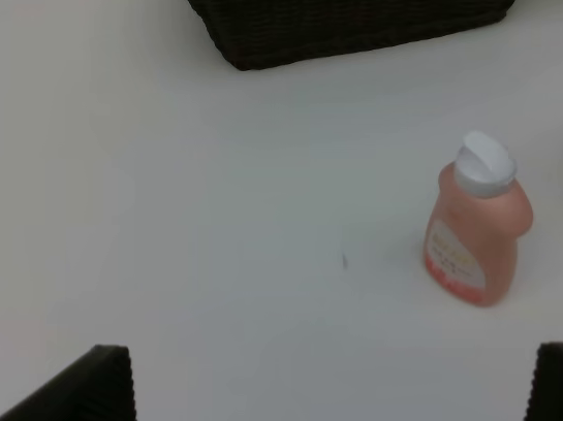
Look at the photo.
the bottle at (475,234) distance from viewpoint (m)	0.319
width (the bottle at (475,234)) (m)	0.049
